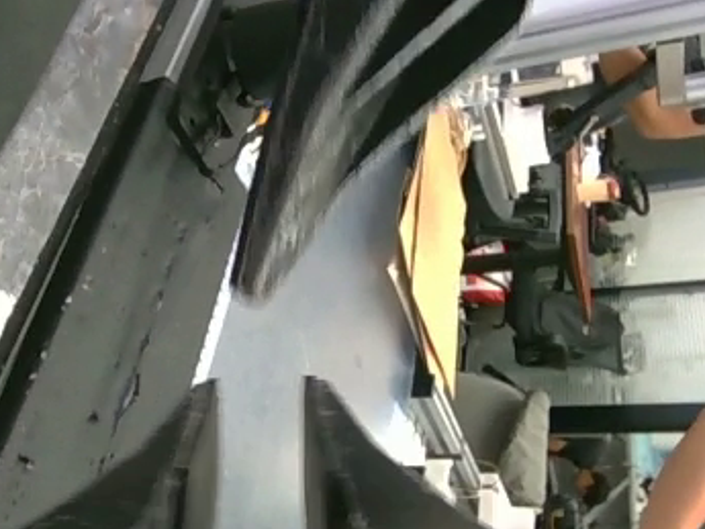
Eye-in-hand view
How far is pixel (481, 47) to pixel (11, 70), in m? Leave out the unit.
0.095
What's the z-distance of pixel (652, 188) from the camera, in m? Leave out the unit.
4.282
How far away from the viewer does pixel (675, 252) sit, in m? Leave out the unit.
4.246
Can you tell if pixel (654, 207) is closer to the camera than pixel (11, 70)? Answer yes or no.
no
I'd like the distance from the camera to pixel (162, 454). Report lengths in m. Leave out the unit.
0.102
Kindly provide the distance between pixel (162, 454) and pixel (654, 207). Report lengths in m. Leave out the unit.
4.493
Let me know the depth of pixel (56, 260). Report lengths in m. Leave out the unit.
0.374
